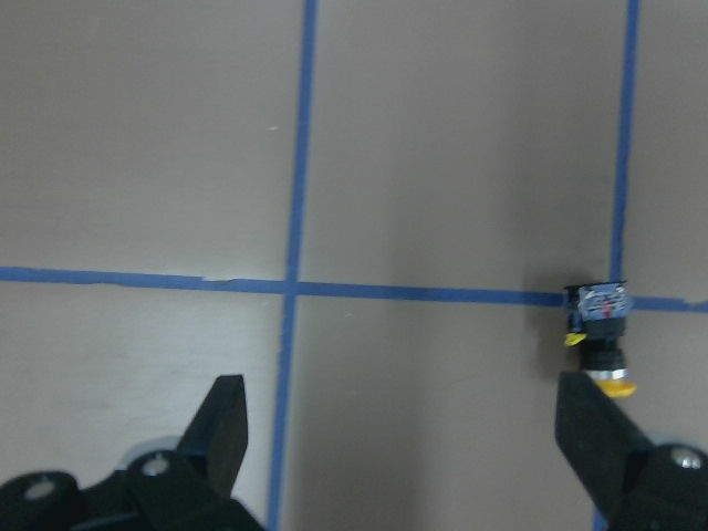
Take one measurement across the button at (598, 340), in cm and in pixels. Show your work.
True size ≈ 3.7 cm
Edges: (565, 342), (619, 339)
Size in pixels = sqrt((619 - 565)^2 + (342 - 339)^2) = 54 px
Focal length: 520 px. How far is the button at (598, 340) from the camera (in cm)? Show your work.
Depth = focal length * true size / size in pixels = 520 * 3.7 / 54 = 35.6 cm
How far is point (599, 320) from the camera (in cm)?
35.8
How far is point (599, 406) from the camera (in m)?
0.124
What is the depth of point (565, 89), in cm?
38.3
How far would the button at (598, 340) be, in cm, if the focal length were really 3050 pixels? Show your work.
Depth = focal length * true size / size in pixels = 3050 * 3.7 / 54 = 209.0 cm
